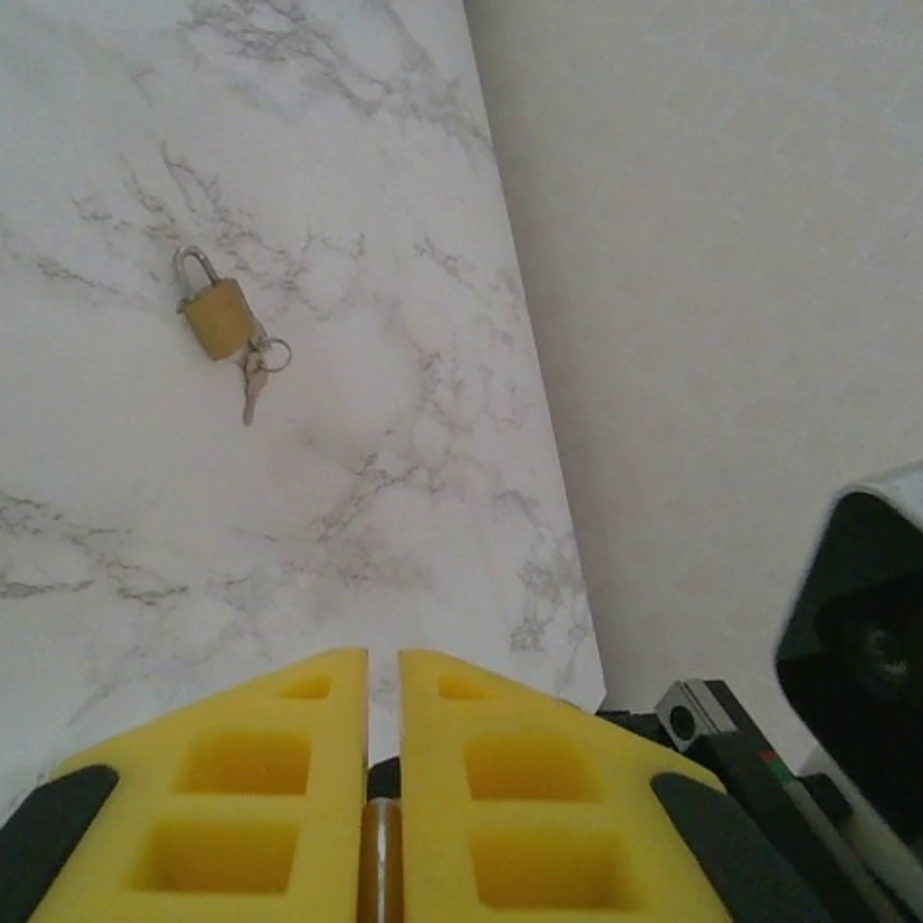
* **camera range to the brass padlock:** 28.8 cm
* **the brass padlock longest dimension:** 4.3 cm
